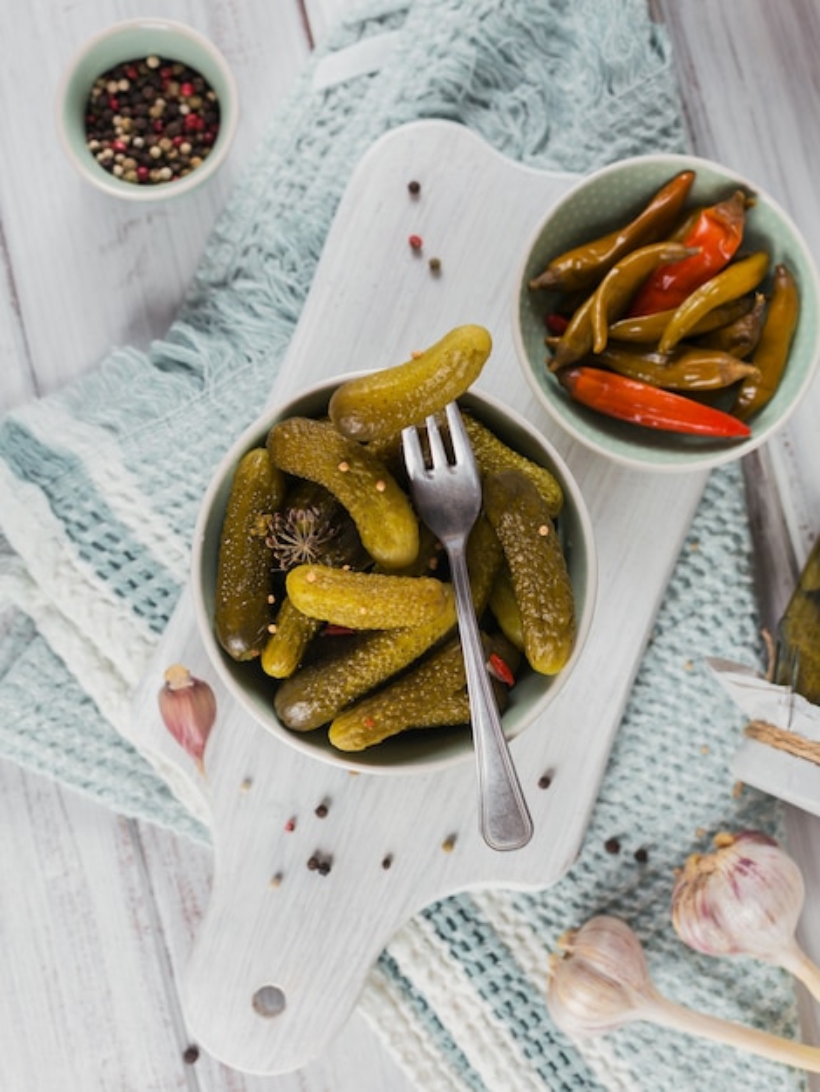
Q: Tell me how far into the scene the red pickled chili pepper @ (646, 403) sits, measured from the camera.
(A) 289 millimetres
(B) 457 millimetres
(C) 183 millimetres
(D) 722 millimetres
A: (D)
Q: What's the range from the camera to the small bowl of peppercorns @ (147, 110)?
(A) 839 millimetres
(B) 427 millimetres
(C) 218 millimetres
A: (A)
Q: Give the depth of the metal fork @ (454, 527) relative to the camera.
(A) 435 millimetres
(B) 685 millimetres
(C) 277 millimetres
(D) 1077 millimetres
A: (B)
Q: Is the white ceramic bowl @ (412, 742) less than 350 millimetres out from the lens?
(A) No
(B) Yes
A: (A)
